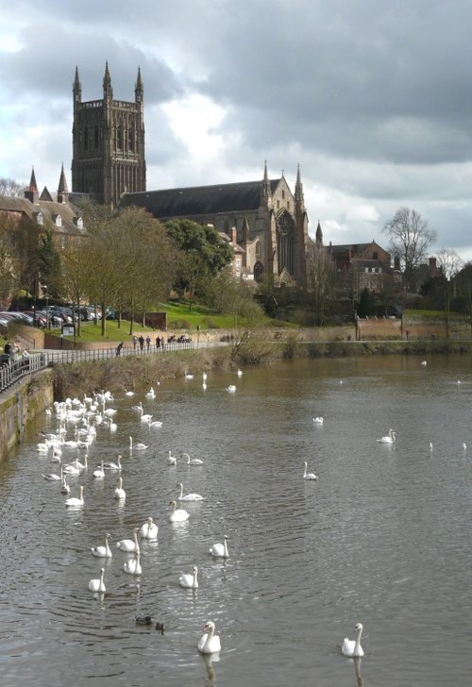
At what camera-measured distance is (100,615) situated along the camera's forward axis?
1708 cm

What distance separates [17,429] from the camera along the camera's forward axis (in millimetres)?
34531

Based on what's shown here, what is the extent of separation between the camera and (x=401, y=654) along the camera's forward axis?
50.8ft

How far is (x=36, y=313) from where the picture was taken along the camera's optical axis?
70.4 meters

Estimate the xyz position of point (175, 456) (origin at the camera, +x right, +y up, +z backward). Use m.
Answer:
(-2.04, -3.79, -32.16)

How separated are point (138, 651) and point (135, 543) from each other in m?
4.66

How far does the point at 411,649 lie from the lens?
1565 cm

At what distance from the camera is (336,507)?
24953mm

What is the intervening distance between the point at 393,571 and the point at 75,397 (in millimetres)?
29604

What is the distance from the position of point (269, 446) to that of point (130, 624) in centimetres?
1838

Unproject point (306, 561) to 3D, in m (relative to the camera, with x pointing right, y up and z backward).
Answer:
(1.48, -4.59, -20.11)

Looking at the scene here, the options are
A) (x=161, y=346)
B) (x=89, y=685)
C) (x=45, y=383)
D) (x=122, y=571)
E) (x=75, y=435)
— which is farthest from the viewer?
(x=161, y=346)

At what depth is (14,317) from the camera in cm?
6550

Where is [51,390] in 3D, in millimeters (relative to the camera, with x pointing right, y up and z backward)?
(-8939, -2263, -46375)

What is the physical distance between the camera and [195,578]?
1827 centimetres

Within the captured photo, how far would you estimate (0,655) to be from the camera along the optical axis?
50.5 feet

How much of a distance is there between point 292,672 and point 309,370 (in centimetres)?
5705

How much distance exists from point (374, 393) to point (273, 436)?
1800 centimetres

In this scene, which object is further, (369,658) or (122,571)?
(122,571)

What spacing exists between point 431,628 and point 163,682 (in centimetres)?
492

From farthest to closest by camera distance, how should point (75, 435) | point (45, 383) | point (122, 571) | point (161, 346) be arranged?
point (161, 346) → point (45, 383) → point (75, 435) → point (122, 571)

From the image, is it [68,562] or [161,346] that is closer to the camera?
[68,562]

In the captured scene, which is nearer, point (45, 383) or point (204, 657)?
point (204, 657)
